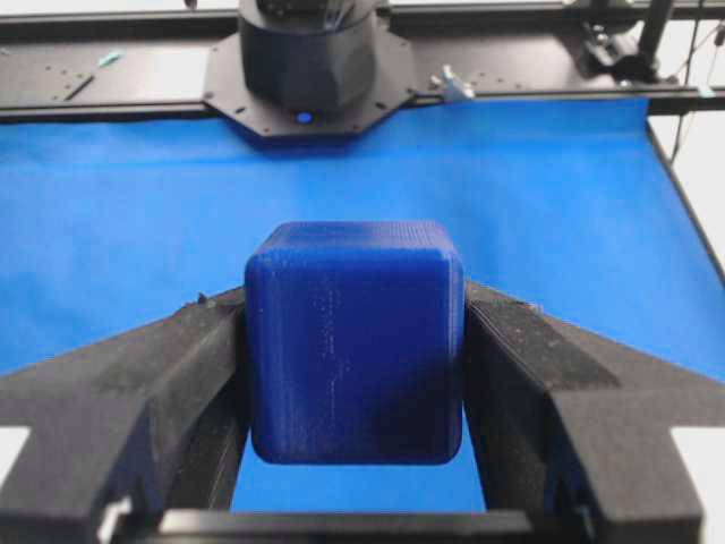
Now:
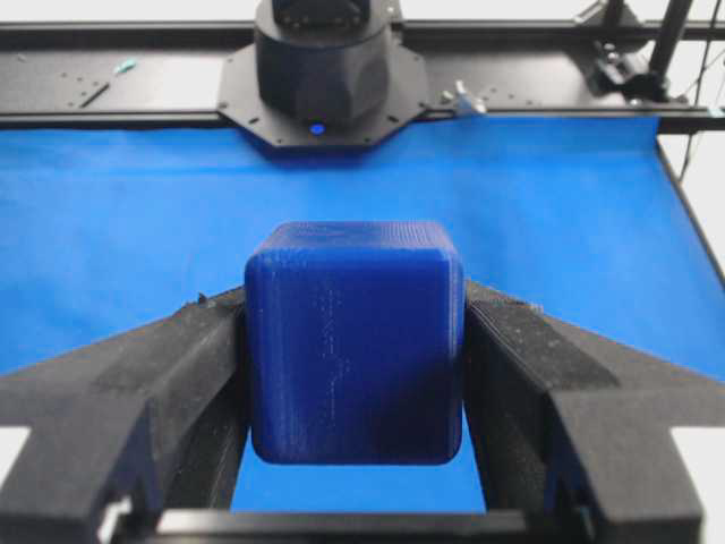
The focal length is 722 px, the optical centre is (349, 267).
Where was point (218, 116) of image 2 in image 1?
[204, 106]
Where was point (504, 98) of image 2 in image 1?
[493, 82]
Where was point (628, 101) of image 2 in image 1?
[618, 82]
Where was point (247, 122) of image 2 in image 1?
[234, 112]
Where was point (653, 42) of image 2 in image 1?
[642, 22]
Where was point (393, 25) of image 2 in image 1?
[379, 10]
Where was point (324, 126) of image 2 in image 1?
[311, 114]
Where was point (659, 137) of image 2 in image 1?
[650, 119]
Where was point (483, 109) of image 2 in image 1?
[471, 94]
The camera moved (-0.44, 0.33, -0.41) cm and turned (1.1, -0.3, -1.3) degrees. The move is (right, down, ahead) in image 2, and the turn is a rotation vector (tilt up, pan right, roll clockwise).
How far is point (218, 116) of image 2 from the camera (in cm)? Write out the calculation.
In image 1: (204, 106)
Lens distortion: small
Corrected for the turn = (204, 106) rotated by (-1.1, 0.3, 1.3) degrees = (212, 117)
Parallax in x = 212 − 218 = -6 px, too small to triangulate
Estimated depth ≈ 66.4 cm
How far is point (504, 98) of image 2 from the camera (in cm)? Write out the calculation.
In image 1: (493, 82)
Lens distortion: small
Corrected for the turn = (493, 82) rotated by (-1.1, 0.3, 1.3) degrees = (500, 100)
Parallax in x = 500 − 504 = -4 px, too small to triangulate
Estimated depth ≈ 71.9 cm
